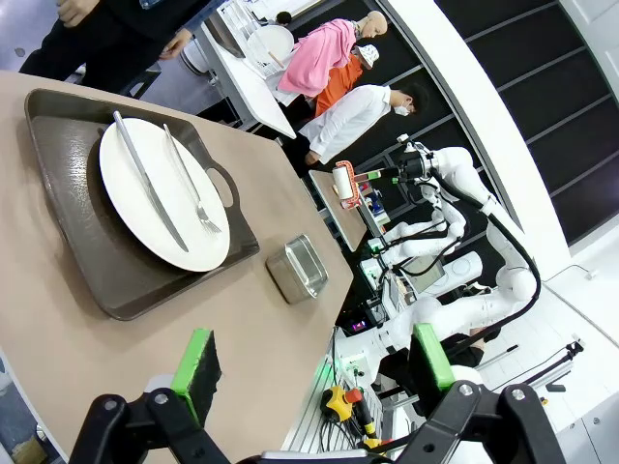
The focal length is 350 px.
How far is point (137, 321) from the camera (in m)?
0.339
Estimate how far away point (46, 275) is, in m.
0.258
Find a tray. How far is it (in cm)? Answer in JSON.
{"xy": [73, 199], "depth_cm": 32.4}
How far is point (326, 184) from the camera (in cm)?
249.8
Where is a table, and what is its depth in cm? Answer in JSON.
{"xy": [57, 338], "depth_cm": 24.0}
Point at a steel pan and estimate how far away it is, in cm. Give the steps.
Position in the image: (297, 268)
Edge pixels: (283, 244), (311, 297)
Size in pixels = sqrt((311 - 283)**2 + (297 - 244)**2) = 60 px
Physical size ~ 11.8 cm
Depth = focal length * physical size / size in pixels = 350 * 11.8 / 60 = 68.8 cm
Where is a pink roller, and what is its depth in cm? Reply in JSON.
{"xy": [344, 186], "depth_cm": 111.0}
